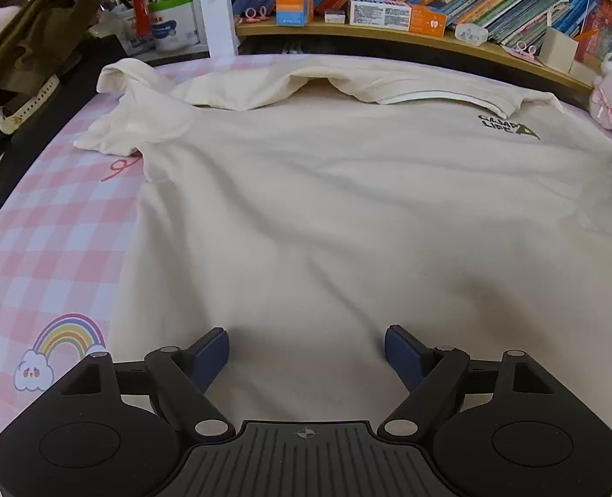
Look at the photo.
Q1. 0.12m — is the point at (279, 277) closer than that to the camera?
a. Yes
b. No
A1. b

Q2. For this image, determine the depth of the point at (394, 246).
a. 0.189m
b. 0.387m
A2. a

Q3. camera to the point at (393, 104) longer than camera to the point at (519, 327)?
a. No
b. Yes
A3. b

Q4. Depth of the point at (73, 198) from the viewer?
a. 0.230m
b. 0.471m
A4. a

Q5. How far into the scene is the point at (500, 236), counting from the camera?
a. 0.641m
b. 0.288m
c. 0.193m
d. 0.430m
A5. c

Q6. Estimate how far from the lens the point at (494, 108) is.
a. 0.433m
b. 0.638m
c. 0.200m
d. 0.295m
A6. d

